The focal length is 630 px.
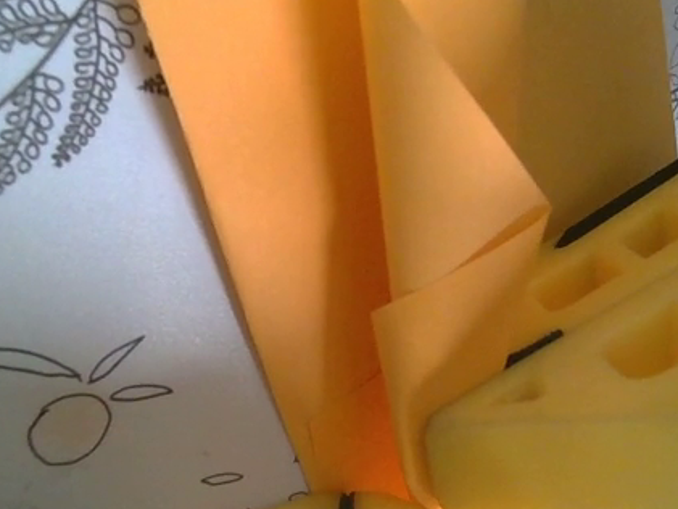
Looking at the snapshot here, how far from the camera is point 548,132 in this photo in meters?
0.104

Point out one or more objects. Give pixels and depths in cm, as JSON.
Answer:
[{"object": "creased paper plane", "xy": [297, 147], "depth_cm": 7.4}]

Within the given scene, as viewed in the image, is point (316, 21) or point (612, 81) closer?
point (316, 21)

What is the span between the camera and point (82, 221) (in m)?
0.064

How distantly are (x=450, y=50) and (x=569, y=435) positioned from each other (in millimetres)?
52

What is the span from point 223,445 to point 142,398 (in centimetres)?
1.3

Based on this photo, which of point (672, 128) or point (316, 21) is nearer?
point (316, 21)

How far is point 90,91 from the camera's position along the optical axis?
2.47 inches

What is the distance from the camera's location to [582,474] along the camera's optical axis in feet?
0.207

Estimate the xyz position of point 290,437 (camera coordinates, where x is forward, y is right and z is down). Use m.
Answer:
(0.084, -0.007, 0.025)

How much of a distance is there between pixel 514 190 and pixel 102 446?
53mm

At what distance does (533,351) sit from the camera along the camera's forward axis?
2.98 inches

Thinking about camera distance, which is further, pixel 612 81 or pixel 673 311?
pixel 612 81

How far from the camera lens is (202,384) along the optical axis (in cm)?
7.5

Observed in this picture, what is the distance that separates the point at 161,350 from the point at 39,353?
0.013 m

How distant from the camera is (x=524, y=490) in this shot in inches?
2.71

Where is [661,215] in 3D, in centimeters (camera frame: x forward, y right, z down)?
(8.6, 4.4, -0.5)

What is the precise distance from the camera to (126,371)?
0.069 meters
